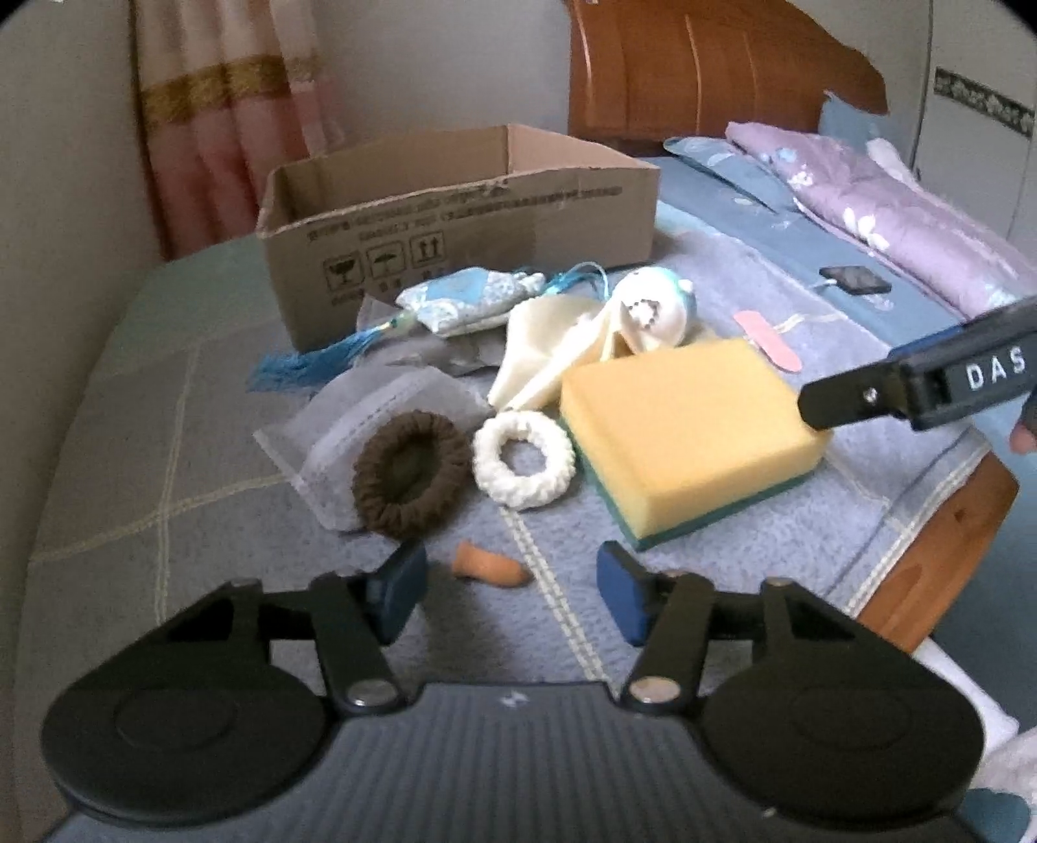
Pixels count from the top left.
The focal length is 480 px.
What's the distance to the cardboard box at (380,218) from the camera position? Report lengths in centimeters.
The depth is 22.7 cm.

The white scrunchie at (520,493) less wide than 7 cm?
Yep.

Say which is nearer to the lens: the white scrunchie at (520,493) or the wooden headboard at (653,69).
That would be the white scrunchie.

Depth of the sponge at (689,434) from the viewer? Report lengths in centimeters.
Roughly 16.6 cm.

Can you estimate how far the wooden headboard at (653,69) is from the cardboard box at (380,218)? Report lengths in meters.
Approximately 1.173 m.

